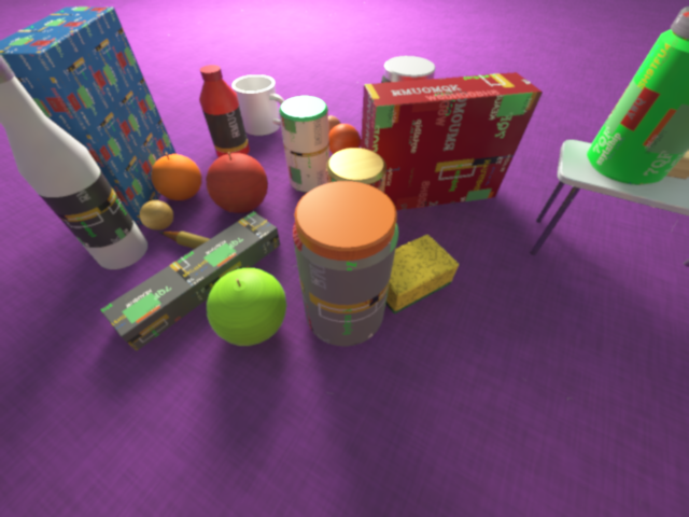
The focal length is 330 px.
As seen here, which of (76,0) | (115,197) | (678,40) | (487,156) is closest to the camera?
(678,40)

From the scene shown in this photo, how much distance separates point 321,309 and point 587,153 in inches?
13.25

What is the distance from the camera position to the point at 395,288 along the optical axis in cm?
35.4

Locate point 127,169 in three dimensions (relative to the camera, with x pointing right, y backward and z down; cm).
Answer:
(-28.1, -43.0, -11.5)

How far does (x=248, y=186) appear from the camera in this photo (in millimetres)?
437

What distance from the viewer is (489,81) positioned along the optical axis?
410mm

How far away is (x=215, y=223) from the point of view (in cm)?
47.2

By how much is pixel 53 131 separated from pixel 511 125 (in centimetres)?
49.8

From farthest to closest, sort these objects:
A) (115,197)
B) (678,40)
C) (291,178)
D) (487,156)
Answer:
(291,178), (487,156), (115,197), (678,40)

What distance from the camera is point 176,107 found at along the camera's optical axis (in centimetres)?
69.8

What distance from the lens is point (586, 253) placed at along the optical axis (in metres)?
0.440

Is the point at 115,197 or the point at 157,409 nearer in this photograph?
the point at 157,409

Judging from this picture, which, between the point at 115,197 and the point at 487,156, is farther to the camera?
the point at 487,156

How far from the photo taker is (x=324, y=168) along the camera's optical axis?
495 mm

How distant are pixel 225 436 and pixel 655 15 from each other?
179.9 cm

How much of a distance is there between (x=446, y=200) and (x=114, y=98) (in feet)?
1.498

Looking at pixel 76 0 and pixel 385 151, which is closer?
pixel 385 151

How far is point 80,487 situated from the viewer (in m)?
0.271

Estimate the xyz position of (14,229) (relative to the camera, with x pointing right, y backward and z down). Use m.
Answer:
(-0.459, -0.461, -0.040)

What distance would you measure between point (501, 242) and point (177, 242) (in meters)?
0.434

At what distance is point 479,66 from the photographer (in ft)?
2.809

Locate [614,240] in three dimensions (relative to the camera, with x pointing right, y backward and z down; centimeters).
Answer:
(37.1, -45.6, -2.4)

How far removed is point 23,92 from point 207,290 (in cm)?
23.5
